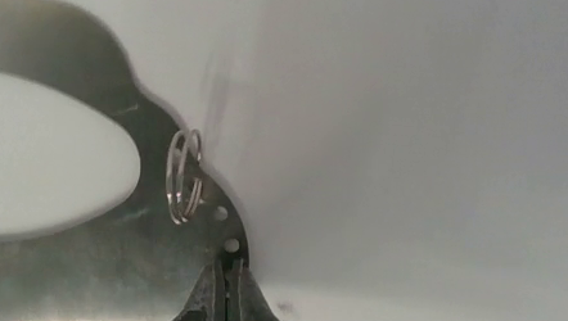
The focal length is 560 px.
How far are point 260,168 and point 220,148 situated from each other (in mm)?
12

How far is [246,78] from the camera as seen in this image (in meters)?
0.143

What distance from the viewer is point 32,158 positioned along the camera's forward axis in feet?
0.497

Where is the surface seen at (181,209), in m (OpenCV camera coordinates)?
(-0.028, 0.014, 0.150)

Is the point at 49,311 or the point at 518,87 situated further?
the point at 49,311

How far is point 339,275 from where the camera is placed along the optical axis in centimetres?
15.0

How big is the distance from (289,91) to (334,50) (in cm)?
1.5

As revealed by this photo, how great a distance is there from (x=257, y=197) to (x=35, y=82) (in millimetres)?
68

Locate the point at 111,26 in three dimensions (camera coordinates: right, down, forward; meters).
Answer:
(-0.045, -0.034, 0.143)

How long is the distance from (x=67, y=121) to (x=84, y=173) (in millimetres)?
15

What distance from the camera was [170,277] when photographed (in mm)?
154

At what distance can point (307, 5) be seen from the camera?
139 millimetres

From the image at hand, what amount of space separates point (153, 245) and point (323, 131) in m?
0.057

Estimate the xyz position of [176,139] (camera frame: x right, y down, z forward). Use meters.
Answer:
(-0.029, -0.006, 0.147)

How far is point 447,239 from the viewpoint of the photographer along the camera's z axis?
5.76 inches

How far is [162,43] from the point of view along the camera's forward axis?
0.143 meters

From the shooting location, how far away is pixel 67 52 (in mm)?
145

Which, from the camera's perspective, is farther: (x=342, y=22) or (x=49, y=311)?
(x=49, y=311)

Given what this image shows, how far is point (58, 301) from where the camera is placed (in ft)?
0.519
